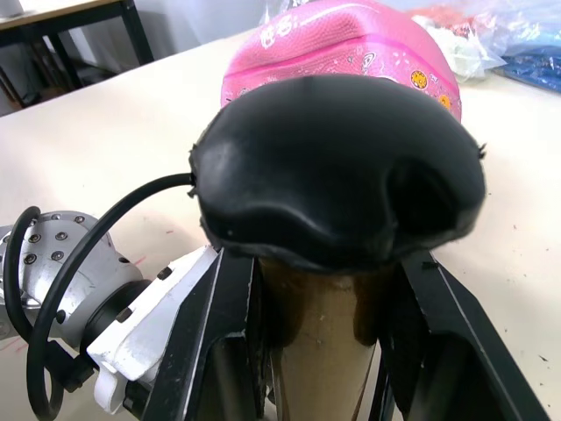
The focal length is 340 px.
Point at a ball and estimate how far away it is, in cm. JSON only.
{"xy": [351, 53], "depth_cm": 16.5}
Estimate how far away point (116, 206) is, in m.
0.149
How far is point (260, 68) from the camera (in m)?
0.190
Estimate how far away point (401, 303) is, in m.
0.066
